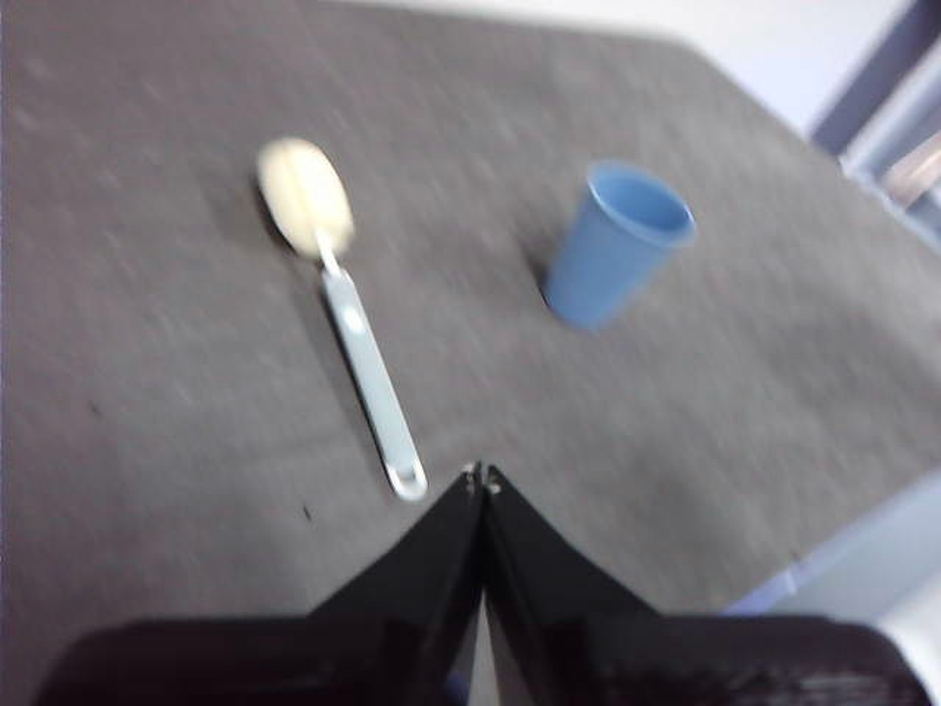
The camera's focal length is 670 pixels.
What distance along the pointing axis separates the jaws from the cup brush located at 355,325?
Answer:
About 281 mm.
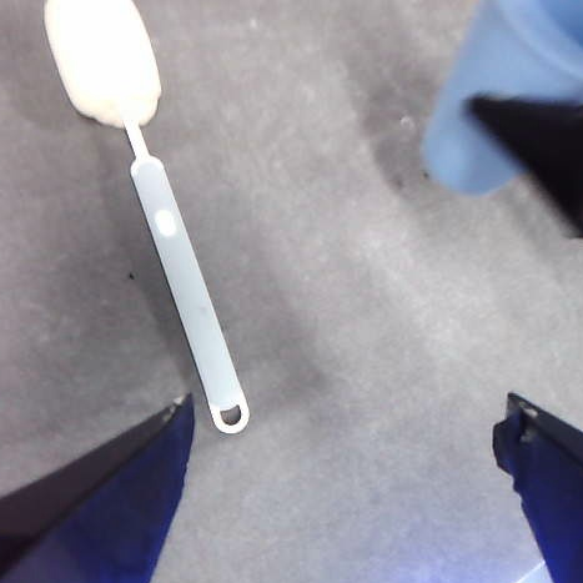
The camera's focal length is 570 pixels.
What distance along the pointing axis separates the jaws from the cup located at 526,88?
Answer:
About 166 mm.
